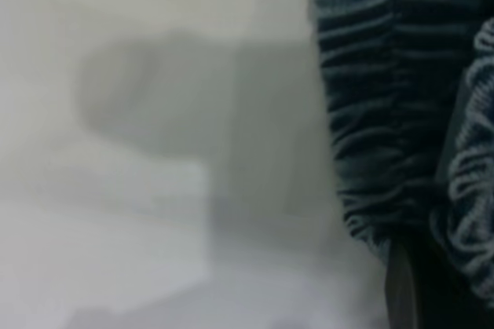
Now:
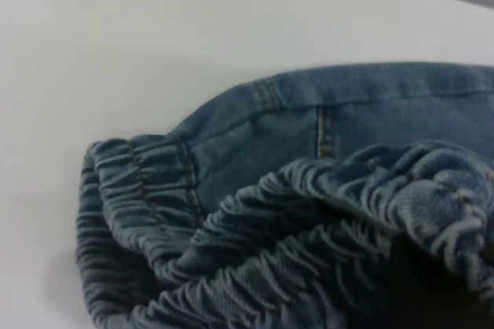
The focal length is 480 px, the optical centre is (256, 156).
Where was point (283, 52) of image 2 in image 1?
out of view
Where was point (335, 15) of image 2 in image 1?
out of view
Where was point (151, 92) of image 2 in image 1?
out of view
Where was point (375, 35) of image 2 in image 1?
out of view
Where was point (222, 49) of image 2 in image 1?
out of view
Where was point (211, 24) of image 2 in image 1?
out of view
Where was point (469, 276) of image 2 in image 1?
on the gripper
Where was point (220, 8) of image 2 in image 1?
out of view
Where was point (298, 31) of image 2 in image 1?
out of view
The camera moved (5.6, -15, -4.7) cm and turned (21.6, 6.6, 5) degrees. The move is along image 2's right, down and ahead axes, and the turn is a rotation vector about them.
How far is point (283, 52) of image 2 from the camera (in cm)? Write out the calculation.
Same point in image 1: out of view, so can't triangulate
Depth ≈ 28.8 cm
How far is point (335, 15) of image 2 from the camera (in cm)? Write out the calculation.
Same point in image 1: out of view, so can't triangulate
Depth ≈ 30.9 cm
